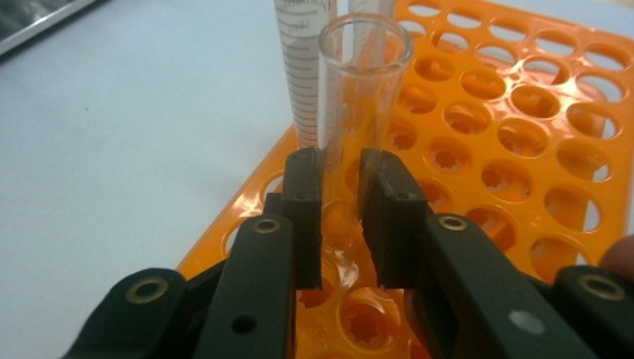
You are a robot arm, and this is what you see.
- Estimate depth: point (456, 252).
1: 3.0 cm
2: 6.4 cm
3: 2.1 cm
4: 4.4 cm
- 2
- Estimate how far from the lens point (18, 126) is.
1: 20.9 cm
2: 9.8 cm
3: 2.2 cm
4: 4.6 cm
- 1
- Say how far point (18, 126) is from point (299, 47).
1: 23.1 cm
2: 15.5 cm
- 1
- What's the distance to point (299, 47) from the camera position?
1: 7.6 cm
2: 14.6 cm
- 1
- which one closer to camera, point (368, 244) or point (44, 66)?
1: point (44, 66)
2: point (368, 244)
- 2
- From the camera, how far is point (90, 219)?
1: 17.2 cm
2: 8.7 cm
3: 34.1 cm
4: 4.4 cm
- 1
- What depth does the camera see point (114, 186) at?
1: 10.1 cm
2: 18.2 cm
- 2
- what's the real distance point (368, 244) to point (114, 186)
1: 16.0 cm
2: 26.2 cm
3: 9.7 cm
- 1
